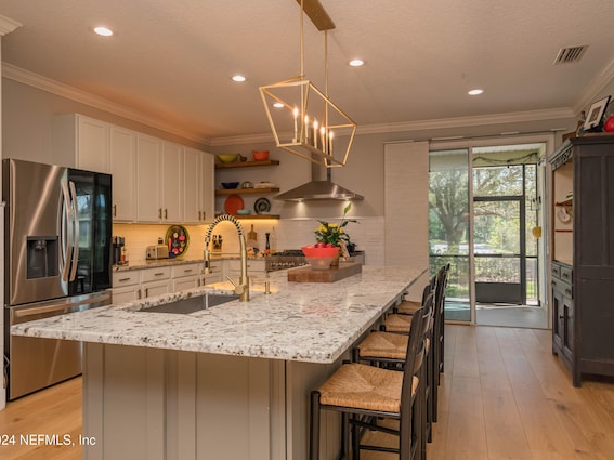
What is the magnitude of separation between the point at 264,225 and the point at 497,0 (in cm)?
424

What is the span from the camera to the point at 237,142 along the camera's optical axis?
6.34 m

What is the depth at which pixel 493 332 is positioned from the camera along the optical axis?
196 inches

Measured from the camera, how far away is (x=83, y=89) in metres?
4.23

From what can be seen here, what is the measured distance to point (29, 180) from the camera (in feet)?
10.7

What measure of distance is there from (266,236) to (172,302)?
4.00 m

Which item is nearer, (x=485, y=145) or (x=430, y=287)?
(x=430, y=287)

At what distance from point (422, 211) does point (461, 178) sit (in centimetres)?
66

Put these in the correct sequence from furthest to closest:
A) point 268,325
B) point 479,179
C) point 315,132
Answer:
point 479,179 > point 315,132 > point 268,325

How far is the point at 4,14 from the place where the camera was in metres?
2.86

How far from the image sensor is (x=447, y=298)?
18.2 ft

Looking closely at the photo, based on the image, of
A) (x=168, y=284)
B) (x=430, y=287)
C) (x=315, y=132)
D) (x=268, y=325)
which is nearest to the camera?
(x=268, y=325)

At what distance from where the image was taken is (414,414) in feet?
6.12

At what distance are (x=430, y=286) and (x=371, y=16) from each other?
180 centimetres

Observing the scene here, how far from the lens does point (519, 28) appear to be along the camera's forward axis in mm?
2927

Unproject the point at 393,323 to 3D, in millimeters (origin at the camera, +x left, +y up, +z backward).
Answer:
(-566, -607, -2795)

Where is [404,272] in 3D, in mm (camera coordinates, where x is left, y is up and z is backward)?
(-783, -339, -3434)

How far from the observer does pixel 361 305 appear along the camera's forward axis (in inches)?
73.8

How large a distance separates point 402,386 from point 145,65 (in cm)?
328

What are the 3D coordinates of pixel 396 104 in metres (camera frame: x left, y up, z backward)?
(-0.98, 1.37, -4.68)

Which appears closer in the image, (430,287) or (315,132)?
(430,287)

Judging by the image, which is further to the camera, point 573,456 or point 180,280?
point 180,280

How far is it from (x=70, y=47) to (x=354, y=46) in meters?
2.12
